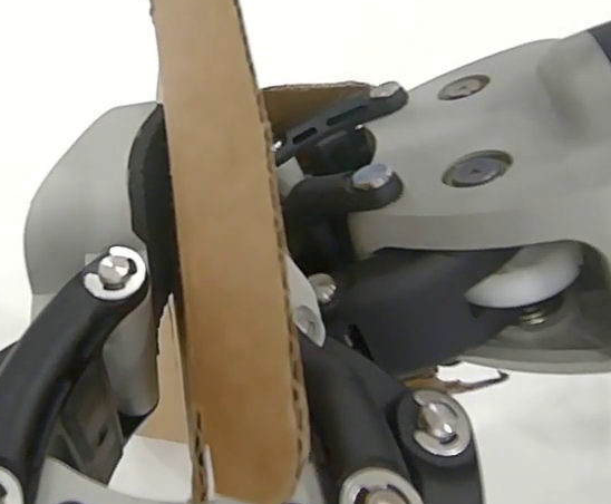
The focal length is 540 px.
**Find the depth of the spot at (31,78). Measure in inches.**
10.6

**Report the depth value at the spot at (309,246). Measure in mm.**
120

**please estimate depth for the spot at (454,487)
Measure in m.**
0.079

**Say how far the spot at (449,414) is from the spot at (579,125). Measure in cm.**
5.5

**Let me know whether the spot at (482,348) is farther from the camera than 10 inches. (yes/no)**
no

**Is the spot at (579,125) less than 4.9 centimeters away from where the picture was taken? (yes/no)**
no

